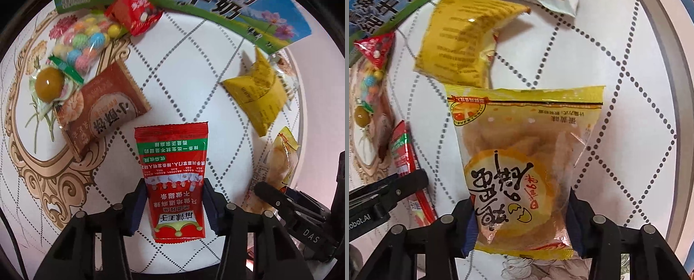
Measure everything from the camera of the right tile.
Depth reading at the spot at (x=424, y=247) in centimetres? Answer in a sentence.
Answer: By my estimate, the spot at (x=424, y=247) is 6.3 cm from the camera.
Estimate the distance that separates the yellow egg-crisp bag at (x=524, y=168) and the spot at (x=591, y=228). I need it in centimetres. Answer in a sentence.
Answer: As the crow flies, the yellow egg-crisp bag at (x=524, y=168) to the spot at (x=591, y=228) is 4.6 cm.
Quick one: depth of the yellow egg-crisp bag at (x=524, y=168) in centimetres? Answer in a sentence.
Answer: The yellow egg-crisp bag at (x=524, y=168) appears at a camera distance of 8.9 cm.
If I'm looking through this camera, how far away is the spot at (x=634, y=56) in centimetres? Answer in a sentence.
Answer: The depth of the spot at (x=634, y=56) is 9.1 cm.
